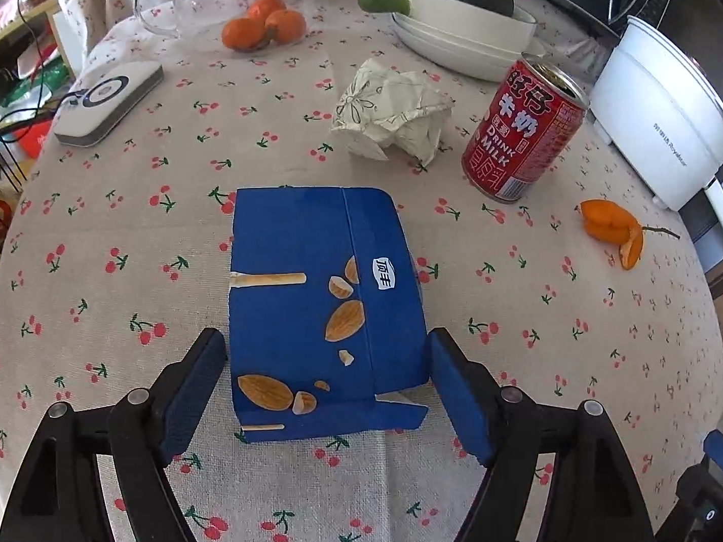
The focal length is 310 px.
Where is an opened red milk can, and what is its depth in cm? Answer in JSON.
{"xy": [524, 131], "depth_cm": 12.8}
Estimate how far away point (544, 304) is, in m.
0.138
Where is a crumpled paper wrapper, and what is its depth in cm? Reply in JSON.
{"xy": [392, 114], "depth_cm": 14.0}
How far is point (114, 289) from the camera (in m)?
0.119
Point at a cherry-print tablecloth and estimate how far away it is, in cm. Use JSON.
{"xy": [134, 223], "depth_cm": 13.6}
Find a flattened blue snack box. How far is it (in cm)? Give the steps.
Pixel: (321, 299)
Edges: (228, 317), (422, 305)
Size in pixels = √((422 - 228)² + (317 - 305)²) = 194 px
True size ≈ 6.6 cm
Depth = focal length × true size / size in pixels = 310 × 6.6 / 194 = 10.5 cm
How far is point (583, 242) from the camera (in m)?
0.159
